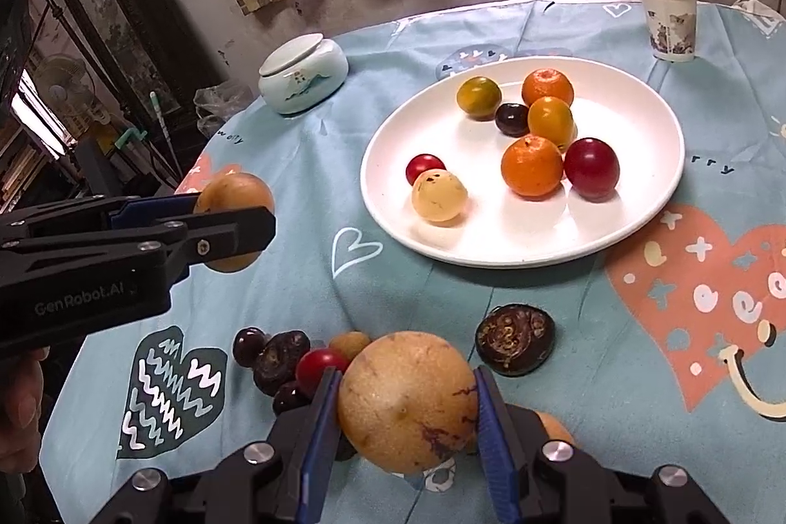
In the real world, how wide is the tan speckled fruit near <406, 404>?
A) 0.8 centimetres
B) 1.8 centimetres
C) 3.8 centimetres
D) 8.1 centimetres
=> C
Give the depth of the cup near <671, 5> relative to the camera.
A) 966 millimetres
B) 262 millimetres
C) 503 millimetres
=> B
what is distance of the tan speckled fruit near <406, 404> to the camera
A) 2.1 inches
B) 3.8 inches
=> B
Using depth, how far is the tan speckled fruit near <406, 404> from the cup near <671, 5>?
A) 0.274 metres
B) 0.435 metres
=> B
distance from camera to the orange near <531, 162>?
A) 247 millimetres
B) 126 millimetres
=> A
